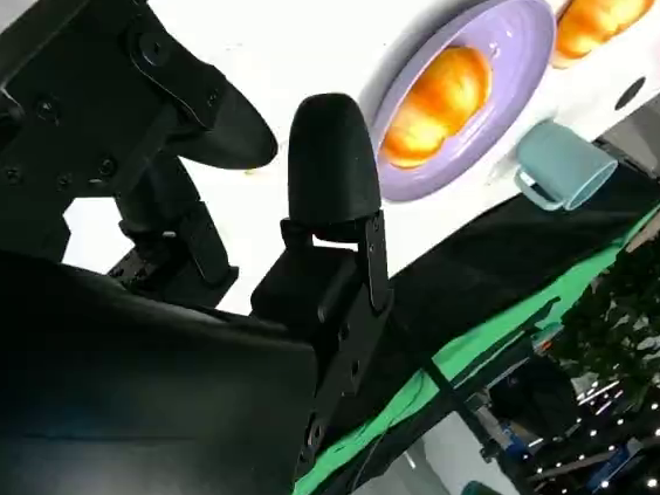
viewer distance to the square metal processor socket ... Not in the image.
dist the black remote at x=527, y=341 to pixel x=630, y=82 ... Not in frame.
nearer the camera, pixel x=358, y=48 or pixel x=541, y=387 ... Pixel x=358, y=48.
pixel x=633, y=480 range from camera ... 449 centimetres.
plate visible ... 1.
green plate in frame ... 0.
